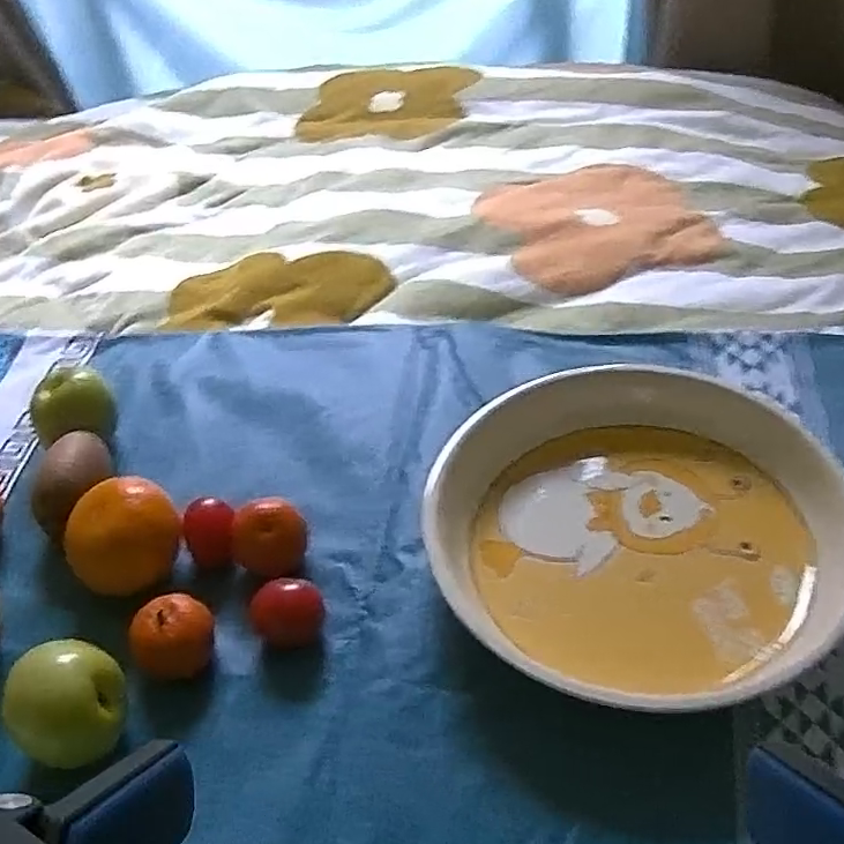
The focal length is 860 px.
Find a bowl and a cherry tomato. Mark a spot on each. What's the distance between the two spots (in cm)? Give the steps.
Bowl: pixel (555, 406), depth ~ 44.1 cm
Cherry tomato: pixel (286, 610), depth ~ 37.1 cm
Difference in the image plane ~ 16.0 cm
Depth difference = 44.1 - 37.1 = 7.0 cm
Total distance = sqrt(difference in the image plane**2 + depth difference**2) = sqrt(16.0**2 + 7.0**2) = 17.5 cm
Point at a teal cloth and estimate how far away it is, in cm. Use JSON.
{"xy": [402, 813], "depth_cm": 32.8}
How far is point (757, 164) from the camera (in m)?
1.04
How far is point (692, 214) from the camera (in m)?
0.96
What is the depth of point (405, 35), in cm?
150.3
